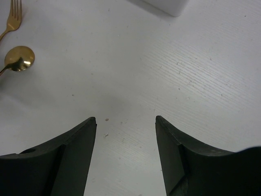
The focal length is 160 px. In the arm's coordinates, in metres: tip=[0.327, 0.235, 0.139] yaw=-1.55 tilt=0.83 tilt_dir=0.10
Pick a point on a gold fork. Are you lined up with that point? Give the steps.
Gold fork: at (14, 16)
Spot straight below the gripper: (135, 107)
Offset right in the picture ≈ -0.194 m
Offset up in the picture ≈ 0.151 m
Picture right, in the arm's axes = (cos(yaw), sin(yaw)) = (cos(-1.55), sin(-1.55)) = (0.021, -1.000)
Picture up, in the arm's axes = (-sin(yaw), cos(yaw)) = (1.000, 0.021)
Move = offset right × picture right + offset up × picture up = -0.194 × (0.021, -1.000) + 0.151 × (1.000, 0.021) = (0.147, 0.197) m
Target = tip + move = (0.327, 0.235) + (0.147, 0.197) = (0.474, 0.432) m
Length of the move = √(0.147² + 0.197²) = 0.246 m
Lined up (within 0.02 m)? 0.246 ≥ 0.02, so no
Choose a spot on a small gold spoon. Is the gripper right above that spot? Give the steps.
Small gold spoon: at (19, 58)
Spot straight below the gripper: (135, 107)
Offset right in the picture ≈ -0.194 m
Offset up in the picture ≈ 0.085 m
Picture right, in the arm's axes = (cos(yaw), sin(yaw)) = (cos(-1.55), sin(-1.55)) = (0.021, -1.000)
Picture up, in the arm's axes = (-sin(yaw), cos(yaw)) = (1.000, 0.021)
Move = offset right × picture right + offset up × picture up = -0.194 × (0.021, -1.000) + 0.085 × (1.000, 0.021) = (0.081, 0.196) m
Target = tip + move = (0.327, 0.235) + (0.081, 0.196) = (0.408, 0.431) m
Length of the move = √(0.081² + 0.196²) = 0.212 m
Lined up (within 0.02 m)? 0.212 ≥ 0.02, so no
